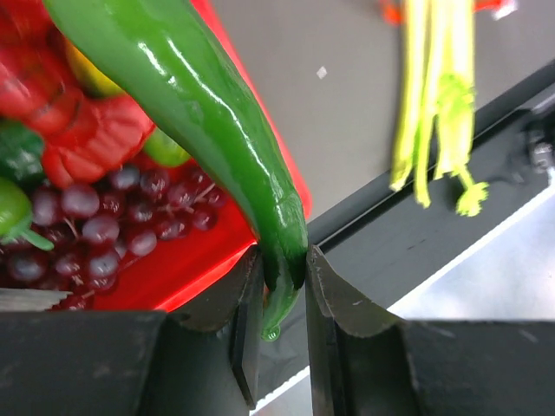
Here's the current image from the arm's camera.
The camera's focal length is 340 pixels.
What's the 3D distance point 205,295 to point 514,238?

Around 19.3 inches.

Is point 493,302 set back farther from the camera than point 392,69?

Yes

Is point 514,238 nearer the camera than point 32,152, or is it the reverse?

Looks like point 32,152.

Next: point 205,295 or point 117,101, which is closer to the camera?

The closer one is point 205,295.

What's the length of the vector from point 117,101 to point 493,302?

approx 20.6 inches

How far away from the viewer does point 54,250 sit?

8.2 inches from the camera.

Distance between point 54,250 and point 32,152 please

About 2.4 inches apart.

